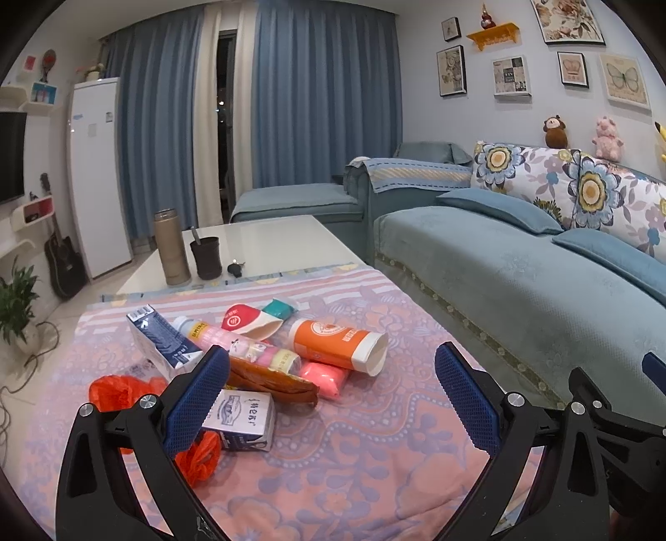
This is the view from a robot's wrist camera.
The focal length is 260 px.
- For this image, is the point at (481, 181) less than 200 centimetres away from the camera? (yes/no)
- yes
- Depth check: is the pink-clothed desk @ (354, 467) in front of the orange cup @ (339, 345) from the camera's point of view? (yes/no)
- yes
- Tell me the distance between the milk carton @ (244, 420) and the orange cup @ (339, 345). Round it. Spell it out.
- thirteen centimetres
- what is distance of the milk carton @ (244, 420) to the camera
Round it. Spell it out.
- twenty centimetres
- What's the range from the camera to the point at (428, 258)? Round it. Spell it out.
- eighty-eight centimetres
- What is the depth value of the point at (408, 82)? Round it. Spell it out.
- one hundred ninety-five centimetres
